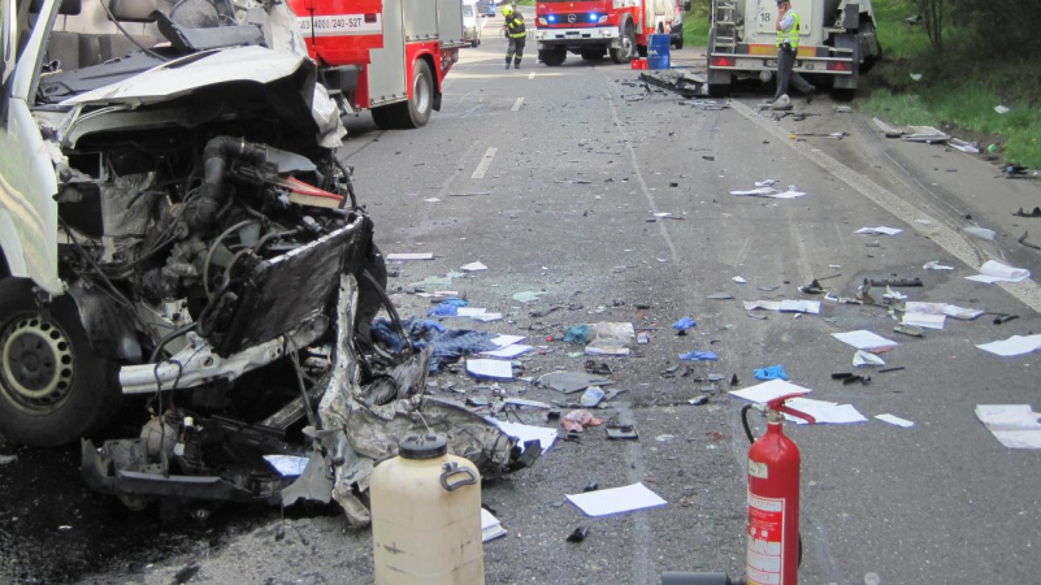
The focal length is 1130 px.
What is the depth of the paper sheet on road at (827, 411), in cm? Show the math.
Endpoints: (787, 406), (867, 420)
Physical size ≈ 37.5 cm
Size in the image = sqrt((867 - 787)^2 + (420 - 406)^2) = 81 px
Depth = focal length * physical size / size in the image = 1130 * 37.5 / 81 = 523.1 cm
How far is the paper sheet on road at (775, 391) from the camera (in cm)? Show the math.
Endpoints: (729, 394), (811, 390)
Physical size ≈ 40.0 cm
Size in the image = sqrt((811 - 729)^2 + (394 - 390)^2) = 82 px
Depth = focal length * physical size / size in the image = 1130 * 40.0 / 82 = 551.2 cm
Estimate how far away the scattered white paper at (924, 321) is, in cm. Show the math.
Endpoints: (901, 319), (946, 321)
Physical size ≈ 26.4 cm
Size in the image = sqrt((946 - 901)^2 + (321 - 319)^2) = 45 px
Depth = focal length * physical size / size in the image = 1130 * 26.4 / 45 = 662.9 cm
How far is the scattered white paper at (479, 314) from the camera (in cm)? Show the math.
Endpoints: (456, 309), (502, 317)
Physical size ≈ 28.9 cm
Size in the image = sqrt((502 - 456)^2 + (317 - 309)^2) = 47 px
Depth = focal length * physical size / size in the image = 1130 * 28.9 / 47 = 694.8 cm
